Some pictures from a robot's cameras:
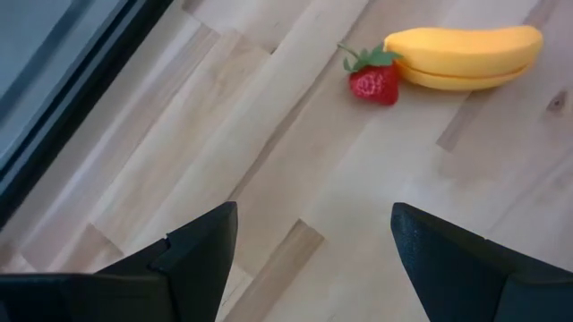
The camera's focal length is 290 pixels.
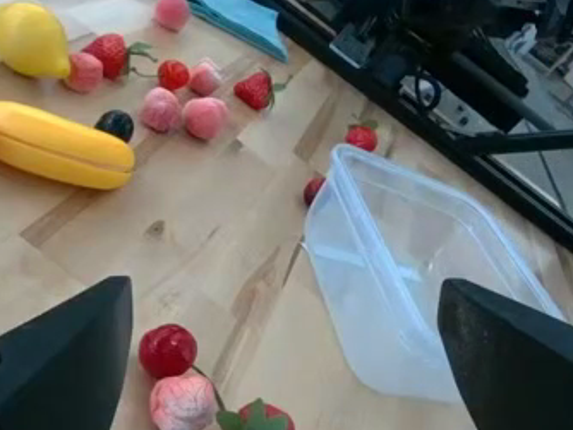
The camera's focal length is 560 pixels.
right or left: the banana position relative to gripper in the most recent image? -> left
